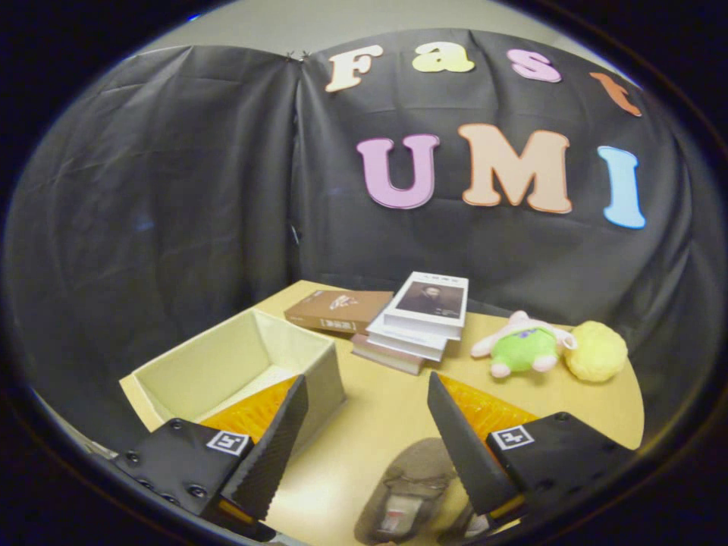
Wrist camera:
Looking through the camera, the brown book at <338, 309> is about 597 mm away.
In this image, the depth of the cream storage box at <236, 363> is roughly 390 mm.
The range from the camera to the spot at <185, 236> is 661 mm.
Along the camera's viewing axis, the spot at <274, 170> is 899 mm out.
The estimated distance from the cream storage box at <236, 363> to the tan table at <381, 409> is 280 mm.
